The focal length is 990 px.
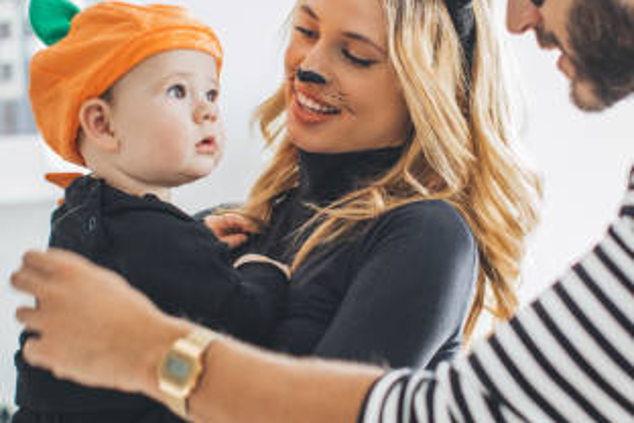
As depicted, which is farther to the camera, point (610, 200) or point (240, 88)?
point (610, 200)

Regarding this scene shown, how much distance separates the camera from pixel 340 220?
4.22ft

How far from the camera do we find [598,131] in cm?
308

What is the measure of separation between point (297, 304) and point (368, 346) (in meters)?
0.18

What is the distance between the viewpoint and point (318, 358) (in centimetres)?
105

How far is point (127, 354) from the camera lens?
0.95 meters

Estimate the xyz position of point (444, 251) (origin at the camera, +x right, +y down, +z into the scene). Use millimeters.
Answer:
(149, 46, 1155)

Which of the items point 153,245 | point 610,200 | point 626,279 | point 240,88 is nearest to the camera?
point 626,279

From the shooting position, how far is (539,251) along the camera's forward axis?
3013mm

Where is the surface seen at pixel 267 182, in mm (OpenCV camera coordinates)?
(-83, -50, 1659)

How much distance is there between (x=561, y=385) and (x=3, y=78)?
1.91 meters

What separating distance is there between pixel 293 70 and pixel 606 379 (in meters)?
0.81

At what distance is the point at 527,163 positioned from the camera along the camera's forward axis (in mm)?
1458

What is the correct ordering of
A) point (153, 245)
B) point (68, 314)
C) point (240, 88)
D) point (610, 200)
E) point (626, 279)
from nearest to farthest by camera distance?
point (626, 279) < point (68, 314) < point (153, 245) < point (240, 88) < point (610, 200)

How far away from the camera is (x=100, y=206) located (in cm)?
132

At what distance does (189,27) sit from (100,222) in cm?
32

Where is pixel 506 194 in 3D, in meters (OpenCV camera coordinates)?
(0.27, -0.02, 1.41)

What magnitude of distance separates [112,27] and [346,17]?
0.33m

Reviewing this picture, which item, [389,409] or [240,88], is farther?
[240,88]

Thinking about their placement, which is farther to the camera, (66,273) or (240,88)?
(240,88)

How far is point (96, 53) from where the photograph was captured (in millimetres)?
1379

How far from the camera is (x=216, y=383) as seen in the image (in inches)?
36.2

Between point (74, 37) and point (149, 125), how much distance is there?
0.18 m
